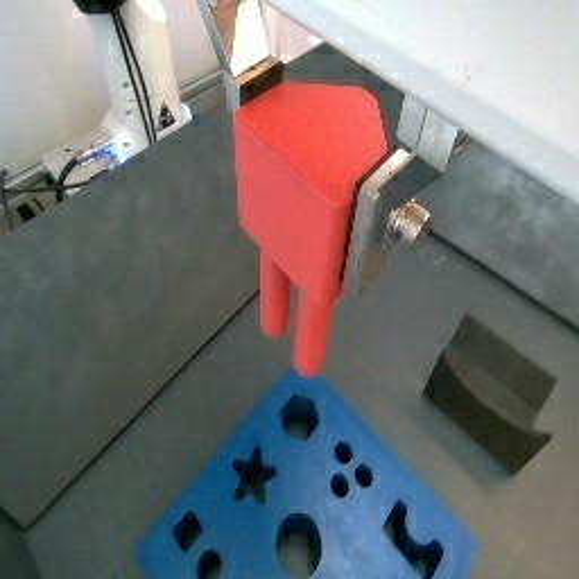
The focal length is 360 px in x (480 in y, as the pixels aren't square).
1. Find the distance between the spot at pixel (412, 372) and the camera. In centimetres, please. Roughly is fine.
48 centimetres
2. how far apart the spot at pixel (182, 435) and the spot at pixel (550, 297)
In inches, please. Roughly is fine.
22 inches
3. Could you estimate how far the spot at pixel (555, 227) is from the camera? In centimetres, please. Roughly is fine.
53 centimetres
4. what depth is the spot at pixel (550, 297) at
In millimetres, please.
527 millimetres
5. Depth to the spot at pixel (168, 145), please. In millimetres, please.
468 millimetres
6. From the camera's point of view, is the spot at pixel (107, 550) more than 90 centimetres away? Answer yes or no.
No
